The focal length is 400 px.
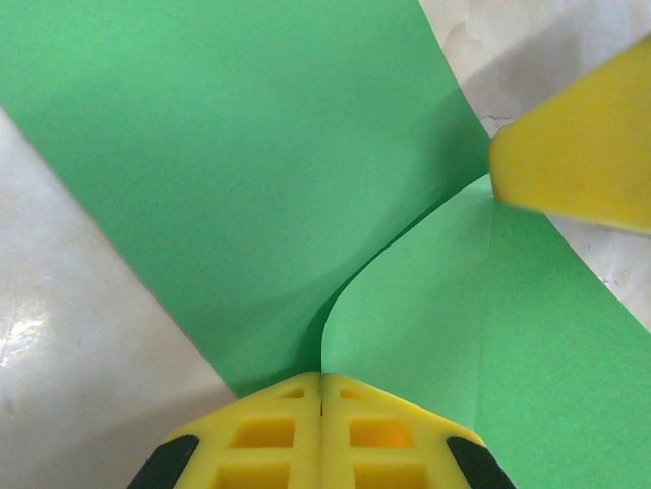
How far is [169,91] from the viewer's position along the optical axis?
0.082 m

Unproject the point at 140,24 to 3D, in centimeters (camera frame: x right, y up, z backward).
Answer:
(-3.6, 4.5, -7.9)

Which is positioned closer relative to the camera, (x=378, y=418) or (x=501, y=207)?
(x=378, y=418)

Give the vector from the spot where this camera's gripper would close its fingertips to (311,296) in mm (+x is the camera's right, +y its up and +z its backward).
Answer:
(-2, 23, -2)

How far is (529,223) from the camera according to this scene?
0.120 m

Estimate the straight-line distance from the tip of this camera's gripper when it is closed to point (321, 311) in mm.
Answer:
19

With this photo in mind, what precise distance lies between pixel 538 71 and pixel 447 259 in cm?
7.4

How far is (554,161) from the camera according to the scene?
0.253 ft

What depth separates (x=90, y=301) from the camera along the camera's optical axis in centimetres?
7.6

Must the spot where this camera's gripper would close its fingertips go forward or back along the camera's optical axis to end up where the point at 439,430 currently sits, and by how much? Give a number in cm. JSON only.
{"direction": "back", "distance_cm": 2.8}

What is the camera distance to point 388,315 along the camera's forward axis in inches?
4.01

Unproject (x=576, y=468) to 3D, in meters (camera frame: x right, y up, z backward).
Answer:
(0.086, -0.074, -0.132)

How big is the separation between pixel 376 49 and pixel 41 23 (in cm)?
7.3

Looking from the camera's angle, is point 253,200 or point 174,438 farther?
point 253,200

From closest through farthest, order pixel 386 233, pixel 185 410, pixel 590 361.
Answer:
1. pixel 185 410
2. pixel 386 233
3. pixel 590 361

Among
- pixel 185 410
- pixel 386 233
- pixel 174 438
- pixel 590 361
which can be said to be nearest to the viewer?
pixel 174 438

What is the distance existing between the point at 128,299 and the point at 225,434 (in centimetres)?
3.3

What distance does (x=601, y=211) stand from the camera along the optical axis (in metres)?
0.071

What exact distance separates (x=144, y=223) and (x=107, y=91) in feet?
0.087

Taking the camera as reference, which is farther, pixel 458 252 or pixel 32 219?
pixel 458 252

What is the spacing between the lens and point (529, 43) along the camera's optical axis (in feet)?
0.420

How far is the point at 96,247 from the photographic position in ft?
0.250

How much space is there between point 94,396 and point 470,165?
11.0cm

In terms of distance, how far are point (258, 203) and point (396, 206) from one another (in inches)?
1.47

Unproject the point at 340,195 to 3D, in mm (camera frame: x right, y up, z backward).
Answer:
(5, 13, -99)

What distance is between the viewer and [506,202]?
3.53 inches

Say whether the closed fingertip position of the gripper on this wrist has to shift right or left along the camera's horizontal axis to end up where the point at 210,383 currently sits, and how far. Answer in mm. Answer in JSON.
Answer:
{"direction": "left", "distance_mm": 24}
